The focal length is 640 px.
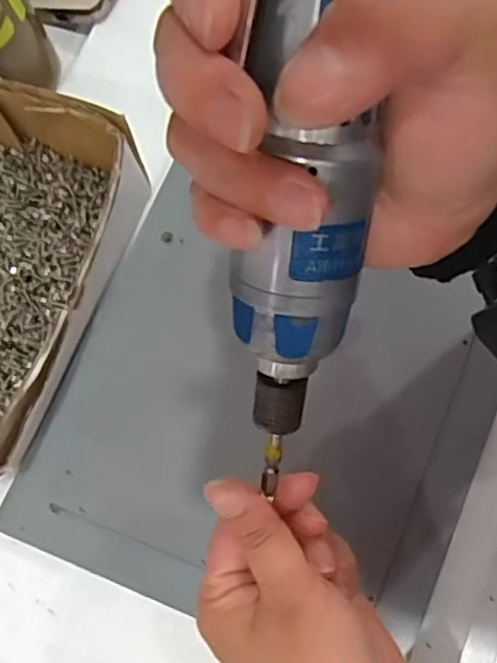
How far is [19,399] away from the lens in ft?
1.198

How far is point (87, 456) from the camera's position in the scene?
396 mm

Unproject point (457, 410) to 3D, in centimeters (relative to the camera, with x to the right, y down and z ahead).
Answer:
(12.5, 5.0, 37.4)

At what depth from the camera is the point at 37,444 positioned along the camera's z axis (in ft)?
1.327

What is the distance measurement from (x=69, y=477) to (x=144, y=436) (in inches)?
2.01

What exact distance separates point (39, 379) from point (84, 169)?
161mm

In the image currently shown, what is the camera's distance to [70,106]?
0.428 meters

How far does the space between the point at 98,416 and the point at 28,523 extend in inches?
2.97

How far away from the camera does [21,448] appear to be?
36.9cm

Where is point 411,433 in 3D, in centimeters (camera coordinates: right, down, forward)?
(9.8, 6.4, 37.6)

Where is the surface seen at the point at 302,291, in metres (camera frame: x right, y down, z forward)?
(0.016, -0.010, 0.189)

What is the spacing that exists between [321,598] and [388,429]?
162 millimetres

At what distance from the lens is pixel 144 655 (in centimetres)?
35.9

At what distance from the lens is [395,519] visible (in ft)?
1.190

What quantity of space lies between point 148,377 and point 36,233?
0.125 m

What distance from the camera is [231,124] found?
0.157m

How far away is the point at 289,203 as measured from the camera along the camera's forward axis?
0.552 feet
